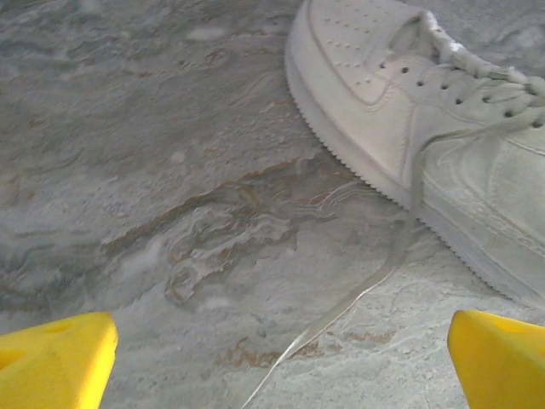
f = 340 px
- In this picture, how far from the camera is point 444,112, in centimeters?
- about 18.9 centimeters
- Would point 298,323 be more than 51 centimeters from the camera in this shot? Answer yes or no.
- no
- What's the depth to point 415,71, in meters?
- about 0.198 meters
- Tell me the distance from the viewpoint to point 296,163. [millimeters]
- about 260 millimeters
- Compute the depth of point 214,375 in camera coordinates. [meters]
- about 0.229 meters
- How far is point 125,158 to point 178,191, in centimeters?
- about 5.3 centimeters
